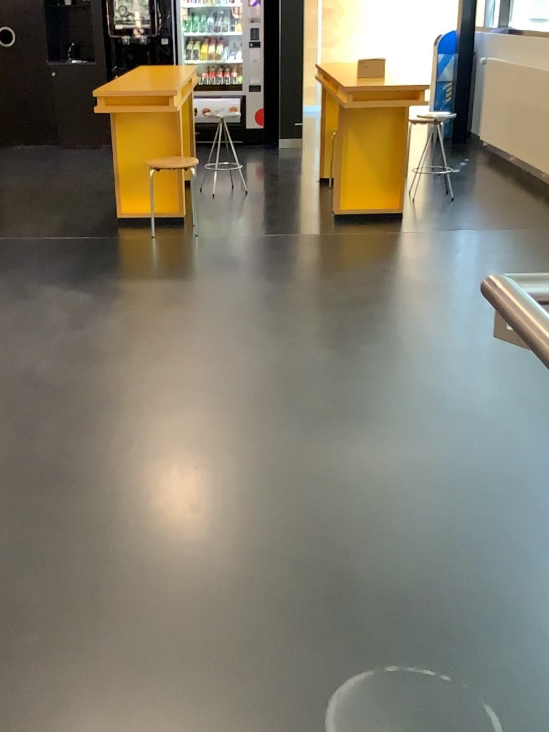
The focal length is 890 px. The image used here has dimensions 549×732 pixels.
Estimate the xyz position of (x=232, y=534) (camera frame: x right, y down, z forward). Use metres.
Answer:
(-0.12, 0.46, 2.43)

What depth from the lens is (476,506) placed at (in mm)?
2565

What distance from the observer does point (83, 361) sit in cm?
363

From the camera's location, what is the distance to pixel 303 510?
8.37ft

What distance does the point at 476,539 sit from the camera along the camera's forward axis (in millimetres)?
2407

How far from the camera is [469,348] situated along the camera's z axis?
3781mm

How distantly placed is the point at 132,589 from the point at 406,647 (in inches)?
26.7

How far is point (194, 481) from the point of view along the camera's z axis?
2706 mm

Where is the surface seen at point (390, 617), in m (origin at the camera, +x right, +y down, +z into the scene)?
(0.27, 0.59, 2.10)

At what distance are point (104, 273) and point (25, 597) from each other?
2.87 meters

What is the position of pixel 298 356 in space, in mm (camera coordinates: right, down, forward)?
(100, -37, 3679)

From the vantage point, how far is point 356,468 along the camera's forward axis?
2788mm

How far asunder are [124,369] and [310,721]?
2.01m

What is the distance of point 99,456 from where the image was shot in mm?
2846

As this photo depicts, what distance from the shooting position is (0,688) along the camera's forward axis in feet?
6.08

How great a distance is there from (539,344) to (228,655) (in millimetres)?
1241
